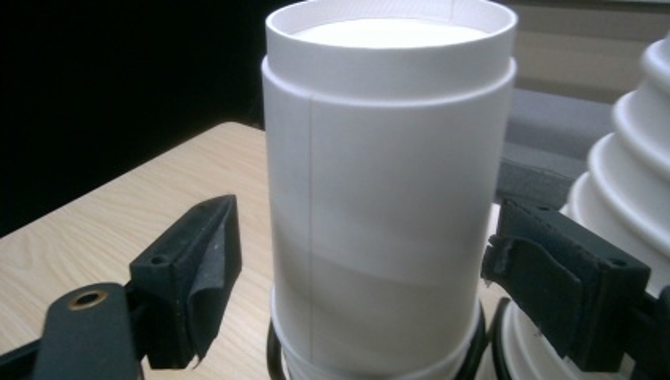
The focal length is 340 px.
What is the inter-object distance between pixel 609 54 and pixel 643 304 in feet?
5.083

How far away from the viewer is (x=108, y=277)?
35.1cm

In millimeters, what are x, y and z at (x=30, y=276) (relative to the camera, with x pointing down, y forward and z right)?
(90, 355, -316)

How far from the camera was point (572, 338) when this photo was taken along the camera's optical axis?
0.224 feet

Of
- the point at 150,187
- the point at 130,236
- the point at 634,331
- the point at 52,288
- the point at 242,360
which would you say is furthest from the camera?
the point at 150,187

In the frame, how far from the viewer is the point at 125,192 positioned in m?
0.465

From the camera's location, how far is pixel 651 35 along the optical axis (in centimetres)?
111.5

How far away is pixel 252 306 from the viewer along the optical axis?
1.047 feet

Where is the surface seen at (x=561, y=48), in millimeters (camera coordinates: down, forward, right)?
(-535, 1290, 861)

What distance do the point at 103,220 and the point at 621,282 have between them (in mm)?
494

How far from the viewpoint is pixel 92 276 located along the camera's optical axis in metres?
0.353

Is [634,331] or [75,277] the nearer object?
[634,331]

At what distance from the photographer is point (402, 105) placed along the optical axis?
0.230ft

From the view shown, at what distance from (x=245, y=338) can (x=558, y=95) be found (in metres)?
1.574

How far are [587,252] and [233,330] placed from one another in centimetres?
29.4

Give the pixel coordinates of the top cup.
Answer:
(386, 182)

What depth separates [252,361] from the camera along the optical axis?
27.7 cm

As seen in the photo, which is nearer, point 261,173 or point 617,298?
point 617,298
